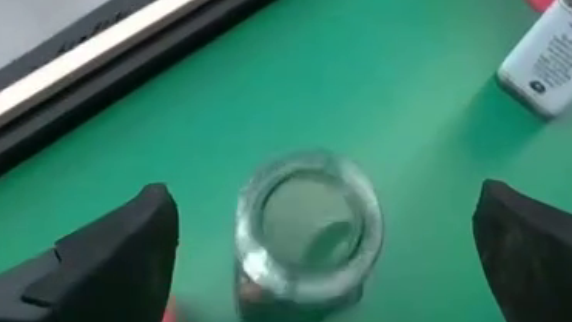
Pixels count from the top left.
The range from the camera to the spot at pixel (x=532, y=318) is 0.088 m.
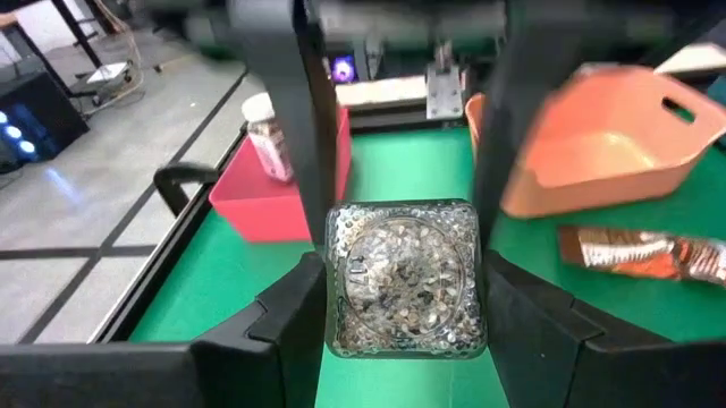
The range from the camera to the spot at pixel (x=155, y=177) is 0.507 m.
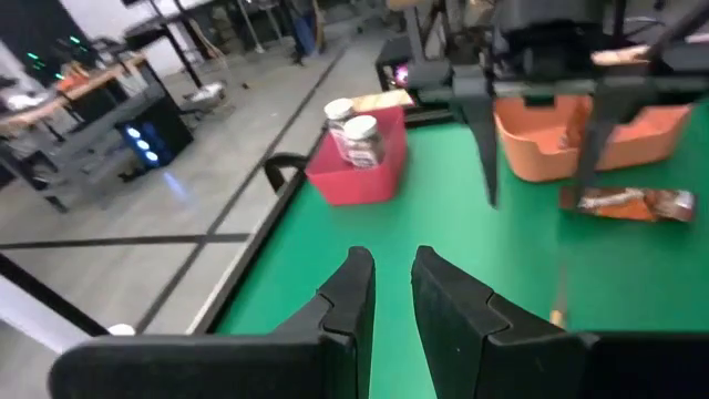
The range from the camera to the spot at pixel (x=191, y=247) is 2.237 m.
